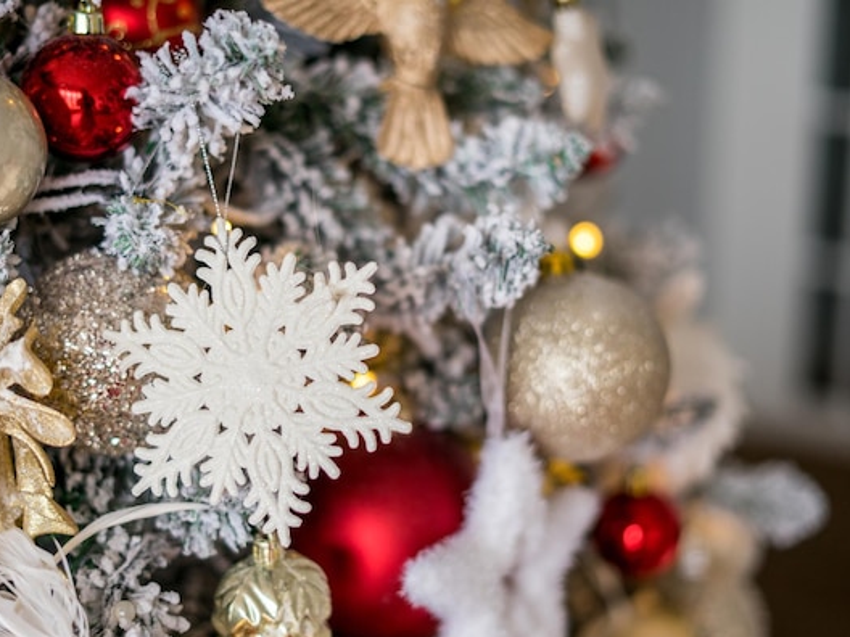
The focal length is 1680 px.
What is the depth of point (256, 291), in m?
0.642
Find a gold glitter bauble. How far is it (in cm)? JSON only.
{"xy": [87, 349], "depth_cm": 63.8}
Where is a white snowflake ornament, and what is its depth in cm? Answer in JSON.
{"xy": [255, 380], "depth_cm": 63.8}
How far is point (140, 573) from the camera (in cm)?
66.7
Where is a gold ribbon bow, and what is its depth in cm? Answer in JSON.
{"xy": [16, 425], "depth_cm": 62.9}
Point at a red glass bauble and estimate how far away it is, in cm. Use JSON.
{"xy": [383, 531], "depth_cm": 70.3}
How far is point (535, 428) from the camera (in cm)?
72.1
